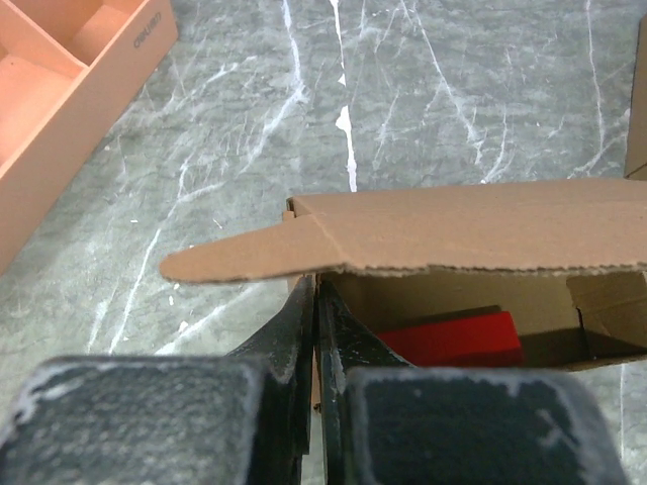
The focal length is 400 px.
From the viewpoint of this photo, the spot at pixel (305, 72) is 289 millimetres away.
In camera coordinates, the spot at pixel (221, 98) has a depth of 272 millimetres.
The spot at pixel (120, 344) sits 209 millimetres from the camera.
The distance from the camera to the spot at pixel (95, 150) is 247 millimetres.
The straight-line distance between the spot at pixel (305, 72) and the spot at pixel (583, 133) is 216 millimetres.
The camera sees the spot at pixel (370, 355) at a depth of 85 millimetres.
The straight-line distance between the spot at pixel (334, 59) and the spot at pixel (95, 150) is 178 millimetres.
Measured from the camera, the spot at pixel (334, 59) is 297 millimetres away.
